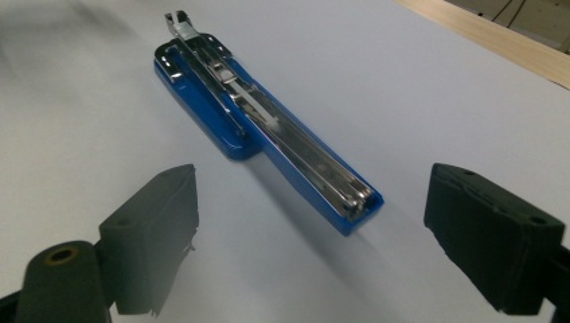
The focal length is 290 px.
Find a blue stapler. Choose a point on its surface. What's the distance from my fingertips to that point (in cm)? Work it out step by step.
Where the fingertips would meet: pixel (307, 178), depth: about 11.2 cm
Blue stapler: pixel (248, 124), depth: about 16.9 cm
Ahead = object depth - fingertip depth = 16.9 - 11.2 = 5.7 cm
Right of the fingertips: about -3.0 cm
Down from the fingertips: about -2.8 cm
Straight-line distance = sqrt(ahead^2 + right^2 + down^2) = sqrt(5.7^2 + (-3.0)^2 + (-2.8)^2) = 7.0 cm
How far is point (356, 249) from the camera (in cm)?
15.5
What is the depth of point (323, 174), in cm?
14.0
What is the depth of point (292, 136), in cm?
15.7
